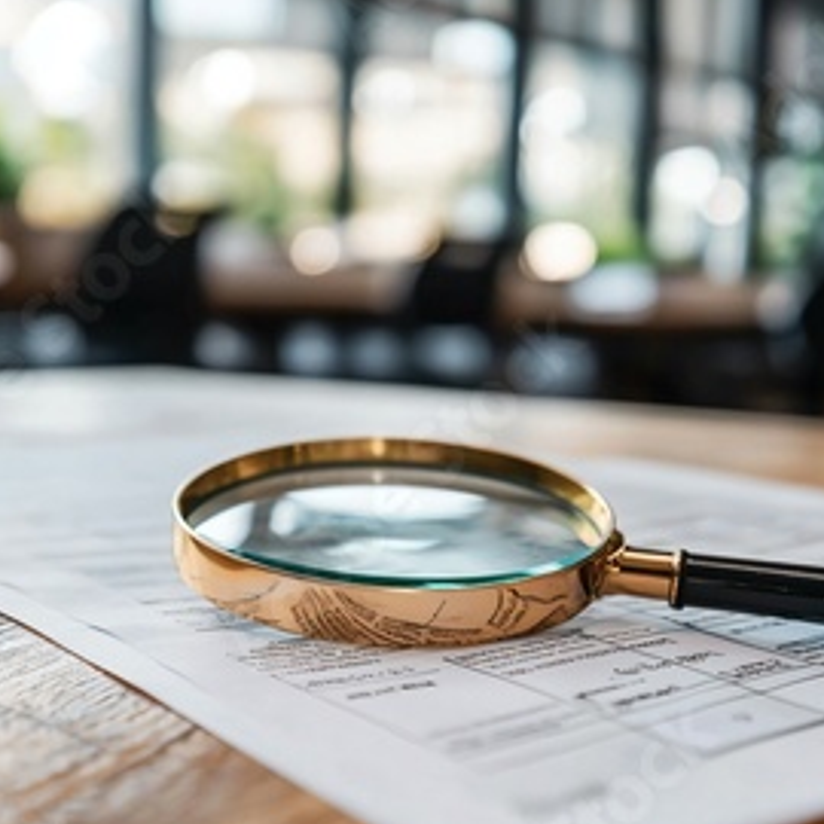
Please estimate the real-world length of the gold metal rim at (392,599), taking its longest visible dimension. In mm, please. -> Roughly 79 millimetres.
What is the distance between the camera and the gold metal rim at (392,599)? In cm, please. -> Looks like 34.3 centimetres.
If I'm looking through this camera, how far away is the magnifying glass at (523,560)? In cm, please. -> The camera is 36.3 centimetres from the magnifying glass at (523,560).
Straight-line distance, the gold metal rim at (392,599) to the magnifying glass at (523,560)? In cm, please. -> They're about 3.2 centimetres apart.
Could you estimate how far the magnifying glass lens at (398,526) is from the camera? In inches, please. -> Its depth is about 15.3 inches.
